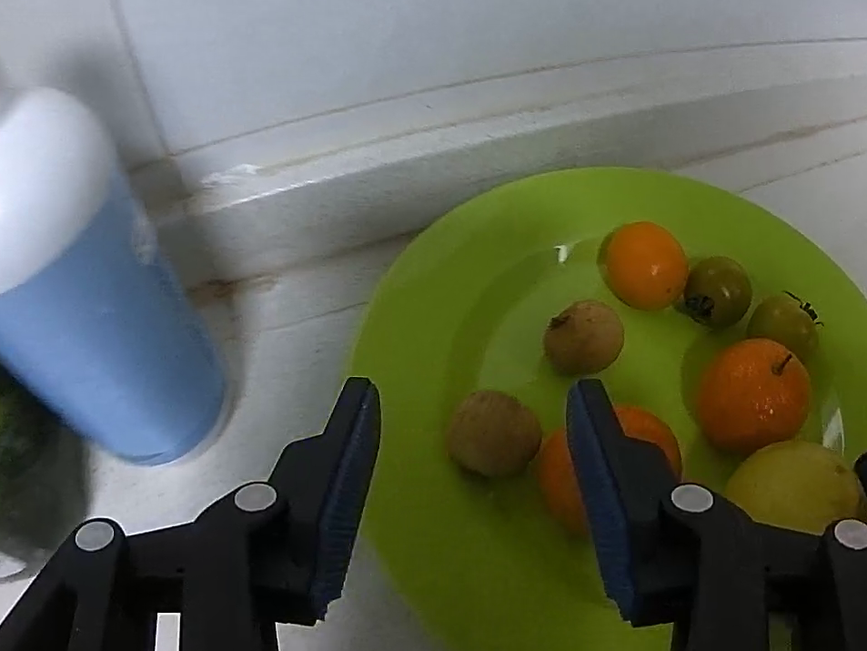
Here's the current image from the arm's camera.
Taking depth into account, what's the distance between the small brown fruit at pixel column 582, row 338 and the small orange fruit at pixel column 643, row 263?
about 41 millimetres
What's the camera depth reading for the small orange fruit at pixel column 643, row 263?
about 204 millimetres
How wide is the small orange fruit at pixel column 643, row 263 where the fingers would close on it?
about 32 millimetres
width of the small brown fruit at pixel column 582, row 338?
about 28 millimetres
If I'm looking through this camera, how far away is the white-and-blue pump bottle at pixel column 26, row 227?
about 88 millimetres
